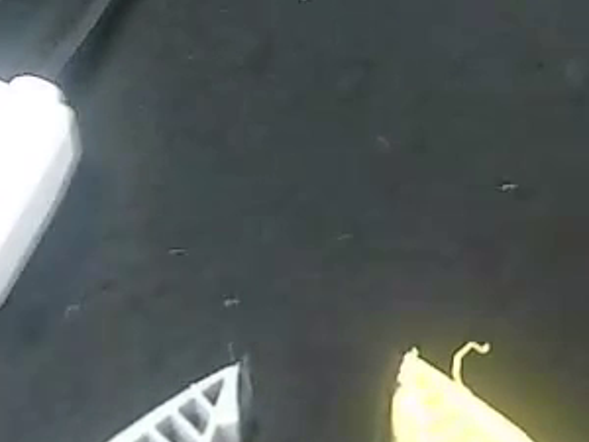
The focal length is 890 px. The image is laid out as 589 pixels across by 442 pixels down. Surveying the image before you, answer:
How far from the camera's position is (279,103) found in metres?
0.24

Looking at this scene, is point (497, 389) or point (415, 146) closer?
point (497, 389)

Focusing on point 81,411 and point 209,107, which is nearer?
point 81,411

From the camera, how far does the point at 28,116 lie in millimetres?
206

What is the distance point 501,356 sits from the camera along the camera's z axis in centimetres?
20.2

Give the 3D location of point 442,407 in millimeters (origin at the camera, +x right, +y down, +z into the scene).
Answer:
(21, 26, 123)

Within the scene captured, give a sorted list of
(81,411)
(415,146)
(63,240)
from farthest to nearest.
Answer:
(415,146), (63,240), (81,411)

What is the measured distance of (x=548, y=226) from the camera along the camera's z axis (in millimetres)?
221

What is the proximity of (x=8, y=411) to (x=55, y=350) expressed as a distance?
1.6cm

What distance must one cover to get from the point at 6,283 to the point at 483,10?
151 mm

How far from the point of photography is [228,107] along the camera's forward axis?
0.24m

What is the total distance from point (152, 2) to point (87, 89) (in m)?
0.03

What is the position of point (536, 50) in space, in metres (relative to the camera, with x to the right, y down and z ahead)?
(0.069, -0.048, 0.252)

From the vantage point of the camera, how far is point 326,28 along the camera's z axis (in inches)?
9.92

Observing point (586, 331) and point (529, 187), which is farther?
point (529, 187)

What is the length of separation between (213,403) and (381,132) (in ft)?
0.41

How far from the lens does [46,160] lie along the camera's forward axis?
20.1 cm

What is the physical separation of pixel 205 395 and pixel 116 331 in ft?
0.26

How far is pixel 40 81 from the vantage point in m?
0.23

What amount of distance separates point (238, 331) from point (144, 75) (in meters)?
0.08

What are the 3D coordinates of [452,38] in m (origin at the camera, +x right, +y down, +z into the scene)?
(0.045, -0.051, 0.253)

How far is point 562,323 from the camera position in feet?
0.68

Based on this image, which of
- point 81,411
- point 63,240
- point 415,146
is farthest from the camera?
point 415,146
